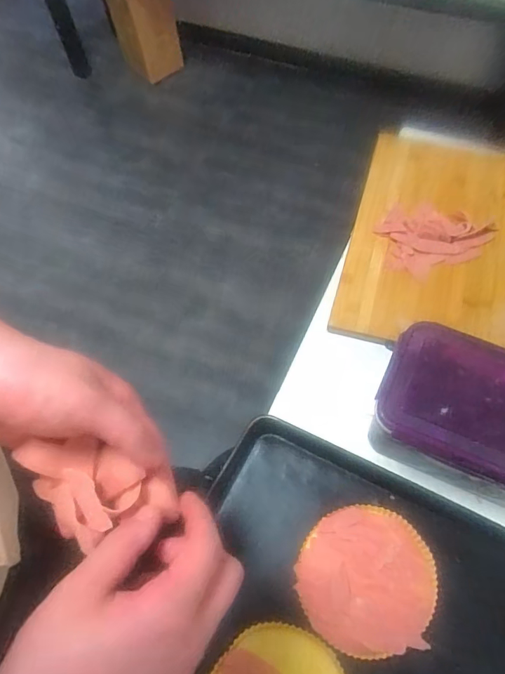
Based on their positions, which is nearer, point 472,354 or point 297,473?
point 472,354

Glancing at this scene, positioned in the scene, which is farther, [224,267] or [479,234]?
[224,267]

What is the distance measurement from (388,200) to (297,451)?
432mm

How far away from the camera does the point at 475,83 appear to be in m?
2.138

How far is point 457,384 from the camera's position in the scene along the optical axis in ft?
1.626

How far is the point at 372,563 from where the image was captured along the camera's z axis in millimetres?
486

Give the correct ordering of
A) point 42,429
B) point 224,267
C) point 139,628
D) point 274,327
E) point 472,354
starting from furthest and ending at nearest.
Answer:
point 224,267
point 274,327
point 472,354
point 42,429
point 139,628

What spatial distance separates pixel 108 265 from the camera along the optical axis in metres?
1.914

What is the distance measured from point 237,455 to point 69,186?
1.843 metres

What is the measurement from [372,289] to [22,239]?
1794 mm

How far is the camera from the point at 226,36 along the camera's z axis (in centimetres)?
256.5

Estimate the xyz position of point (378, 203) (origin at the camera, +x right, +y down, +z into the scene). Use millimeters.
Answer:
(199, -207, 750)

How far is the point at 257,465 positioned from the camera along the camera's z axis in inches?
22.19

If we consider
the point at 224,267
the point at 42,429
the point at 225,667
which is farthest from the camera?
the point at 224,267

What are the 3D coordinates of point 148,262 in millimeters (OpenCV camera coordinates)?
(-407, -289, 1909)

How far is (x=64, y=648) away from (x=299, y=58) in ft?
8.881

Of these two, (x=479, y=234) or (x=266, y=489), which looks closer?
(x=266, y=489)

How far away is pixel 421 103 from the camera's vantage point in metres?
2.168

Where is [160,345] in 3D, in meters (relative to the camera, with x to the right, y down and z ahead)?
(-0.326, 0.033, 1.708)

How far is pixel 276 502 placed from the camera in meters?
0.549

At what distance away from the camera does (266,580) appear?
53.8 cm

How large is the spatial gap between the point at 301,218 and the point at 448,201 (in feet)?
3.903

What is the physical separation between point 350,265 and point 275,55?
7.261 ft
